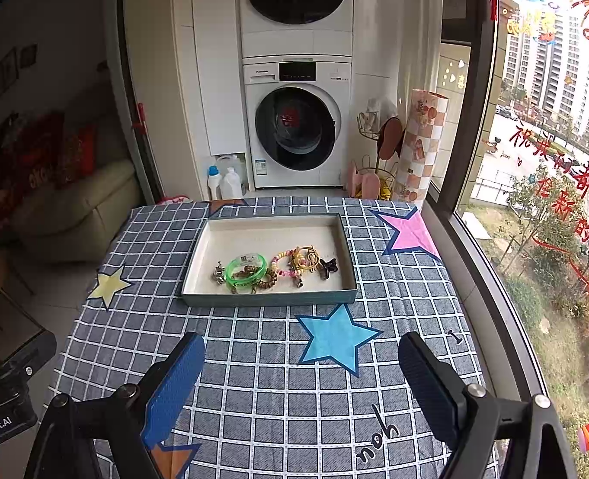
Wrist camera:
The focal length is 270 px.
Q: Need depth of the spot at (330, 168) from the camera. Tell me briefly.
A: Close to 165.7 centimeters.
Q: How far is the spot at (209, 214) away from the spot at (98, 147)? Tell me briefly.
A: Roughly 134.9 centimeters.
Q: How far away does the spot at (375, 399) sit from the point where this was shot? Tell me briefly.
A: Approximately 30.3 centimeters.
